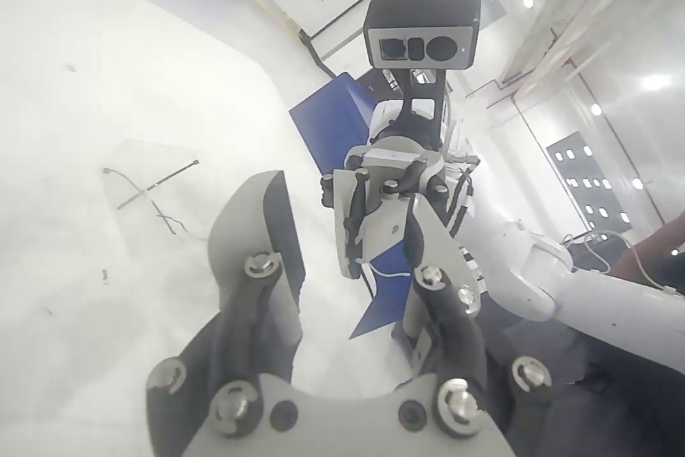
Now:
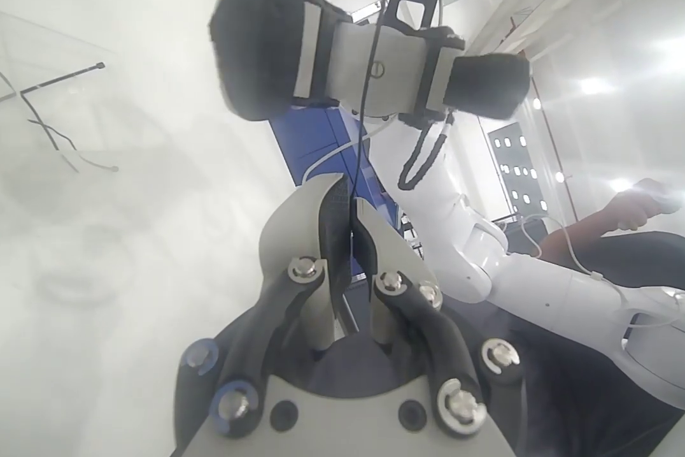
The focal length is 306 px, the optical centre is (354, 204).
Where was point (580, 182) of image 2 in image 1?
[663, 187]
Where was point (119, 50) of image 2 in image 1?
[205, 148]
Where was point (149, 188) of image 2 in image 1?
hidden
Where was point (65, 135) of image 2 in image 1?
[177, 219]
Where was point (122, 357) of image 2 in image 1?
hidden
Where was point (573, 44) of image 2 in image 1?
[624, 44]
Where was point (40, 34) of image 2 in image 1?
[153, 146]
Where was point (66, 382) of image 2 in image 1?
hidden
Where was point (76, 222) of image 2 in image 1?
[189, 285]
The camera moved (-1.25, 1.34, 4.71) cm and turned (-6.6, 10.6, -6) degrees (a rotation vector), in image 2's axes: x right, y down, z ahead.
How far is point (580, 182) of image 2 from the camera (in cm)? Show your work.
Match in image 1: (663, 187)
Lens distortion: too large to triangulate
Depth ≈ 558.0 cm
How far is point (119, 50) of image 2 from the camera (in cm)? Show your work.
Match in image 1: (205, 148)
Lens distortion: too large to triangulate
Depth ≈ 30.1 cm
